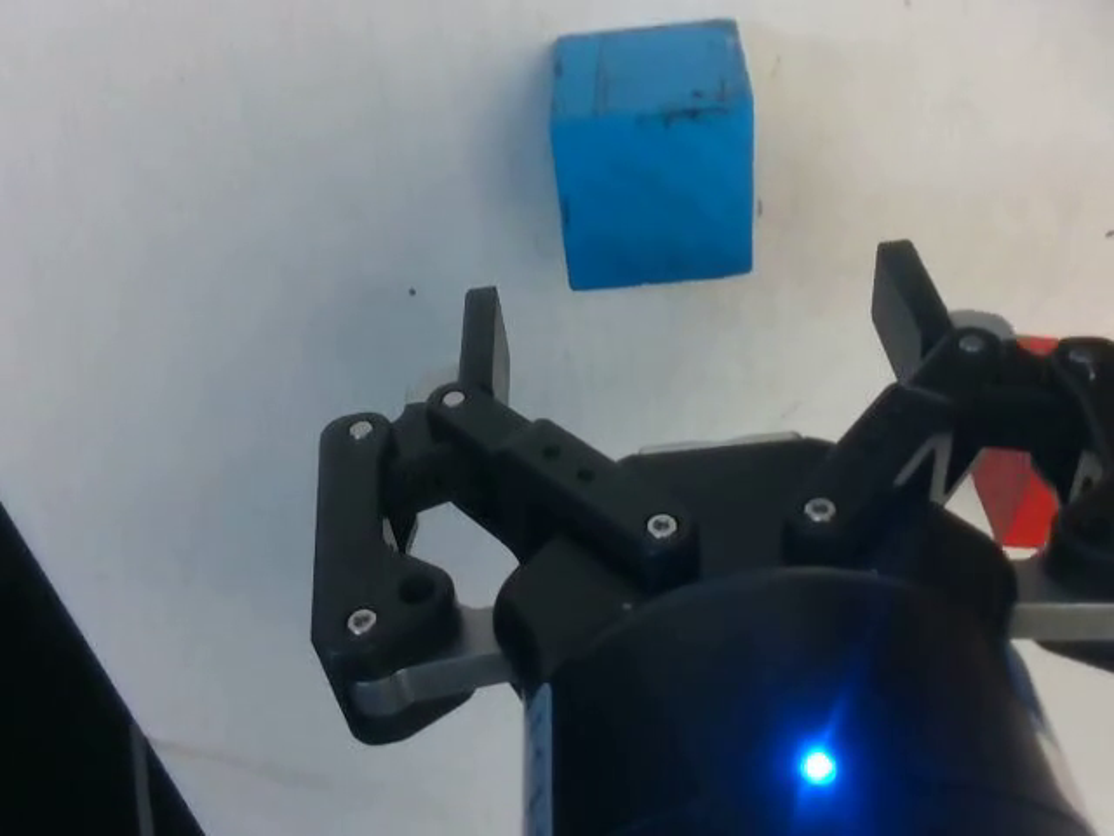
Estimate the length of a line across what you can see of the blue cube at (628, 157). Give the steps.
Physical size ≈ 4.8 cm
Opposite edges: (556, 164), (752, 145)
Size in pixels = sqrt((752 - 556)^2 + (164 - 145)^2) = 197 px
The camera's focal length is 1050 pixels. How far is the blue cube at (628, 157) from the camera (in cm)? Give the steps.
Depth = focal length * physical size / size in pixels = 1050 * 4.8 / 197 = 25.6 cm
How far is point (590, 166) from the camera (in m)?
0.26
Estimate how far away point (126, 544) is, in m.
0.43
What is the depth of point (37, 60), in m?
0.30
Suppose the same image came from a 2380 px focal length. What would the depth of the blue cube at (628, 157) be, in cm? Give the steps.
Depth = focal length * physical size / size in pixels = 2380 * 4.8 / 197 = 58.0 cm
